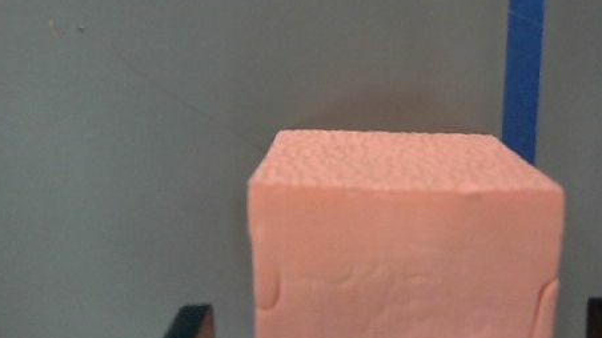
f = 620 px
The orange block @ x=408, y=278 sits 0.118 m from the camera.
